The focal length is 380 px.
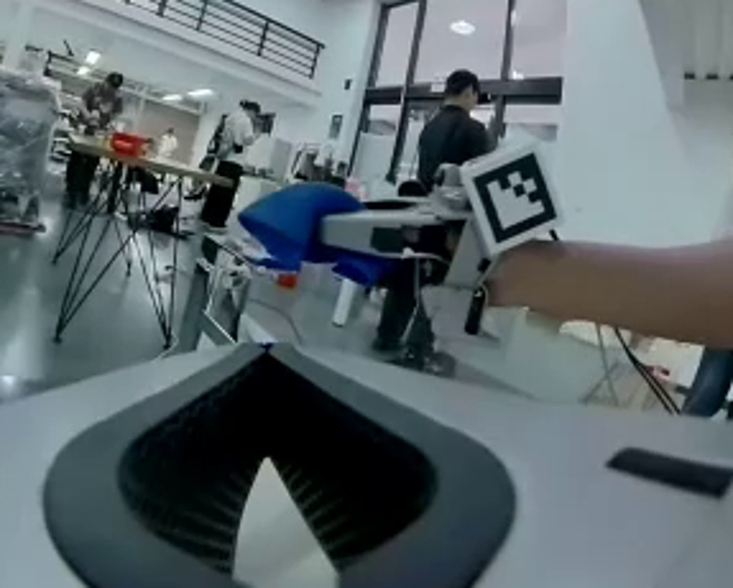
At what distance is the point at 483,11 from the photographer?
16.479ft

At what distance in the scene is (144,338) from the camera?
1.496 m

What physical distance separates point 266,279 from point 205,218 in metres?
1.690

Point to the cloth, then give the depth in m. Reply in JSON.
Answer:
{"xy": [294, 223], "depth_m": 0.311}

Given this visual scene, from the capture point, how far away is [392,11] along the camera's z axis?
6095 millimetres

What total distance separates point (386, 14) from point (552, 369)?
6.644 meters

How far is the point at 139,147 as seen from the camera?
1185 mm

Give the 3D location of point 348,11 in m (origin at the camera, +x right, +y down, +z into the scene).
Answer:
(-0.088, -5.464, 6.295)

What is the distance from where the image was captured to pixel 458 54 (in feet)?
17.698

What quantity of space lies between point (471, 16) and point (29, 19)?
6.766 meters

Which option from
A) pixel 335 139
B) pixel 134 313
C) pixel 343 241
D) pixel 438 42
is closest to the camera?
pixel 343 241

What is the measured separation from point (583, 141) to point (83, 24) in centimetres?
687.5

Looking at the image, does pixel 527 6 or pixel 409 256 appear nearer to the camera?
pixel 409 256

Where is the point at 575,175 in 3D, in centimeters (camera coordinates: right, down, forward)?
(245.5, -120.1, 425.5)

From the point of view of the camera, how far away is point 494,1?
4877mm

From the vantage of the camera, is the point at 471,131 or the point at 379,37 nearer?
the point at 471,131

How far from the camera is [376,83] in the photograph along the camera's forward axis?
6473 mm

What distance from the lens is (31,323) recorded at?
119.3cm
